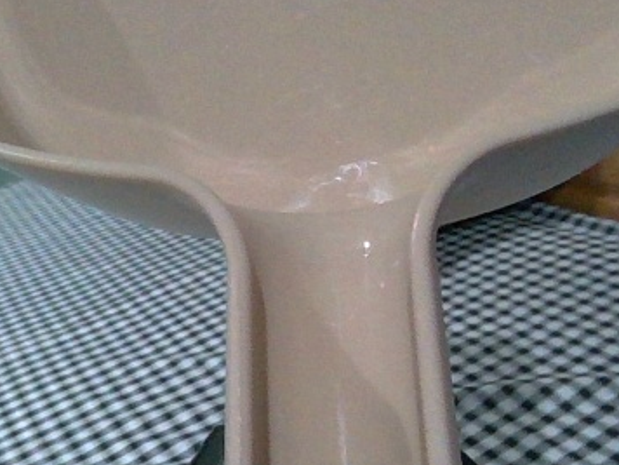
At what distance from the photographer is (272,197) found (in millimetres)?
160

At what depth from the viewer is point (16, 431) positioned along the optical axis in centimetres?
60.3

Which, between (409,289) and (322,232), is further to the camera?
(322,232)

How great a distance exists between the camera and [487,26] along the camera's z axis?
17.3cm

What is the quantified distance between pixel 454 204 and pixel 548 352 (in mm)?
555

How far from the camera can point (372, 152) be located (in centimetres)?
16.6

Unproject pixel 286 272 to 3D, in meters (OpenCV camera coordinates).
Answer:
(-0.004, 0.006, 0.104)

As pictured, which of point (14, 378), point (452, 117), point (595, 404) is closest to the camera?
point (452, 117)

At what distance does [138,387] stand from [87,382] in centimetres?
6.0

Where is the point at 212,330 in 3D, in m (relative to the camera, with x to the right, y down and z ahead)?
(-0.102, 0.103, 0.721)

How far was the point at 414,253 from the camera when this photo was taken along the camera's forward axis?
8.9 cm

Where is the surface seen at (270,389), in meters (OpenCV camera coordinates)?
(-0.005, 0.021, 0.092)

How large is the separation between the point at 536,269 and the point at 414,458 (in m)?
0.717

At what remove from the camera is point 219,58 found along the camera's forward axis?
18.0cm

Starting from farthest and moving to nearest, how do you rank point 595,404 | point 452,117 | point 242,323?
point 595,404
point 452,117
point 242,323

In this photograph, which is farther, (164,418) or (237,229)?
(164,418)

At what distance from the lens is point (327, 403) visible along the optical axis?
9.2 centimetres

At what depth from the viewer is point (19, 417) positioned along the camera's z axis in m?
0.623

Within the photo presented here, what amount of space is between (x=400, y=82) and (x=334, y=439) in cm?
10.5

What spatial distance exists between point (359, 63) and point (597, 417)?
447mm

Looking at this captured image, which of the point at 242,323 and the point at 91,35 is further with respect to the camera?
the point at 91,35

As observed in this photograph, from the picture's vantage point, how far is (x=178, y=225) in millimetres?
115
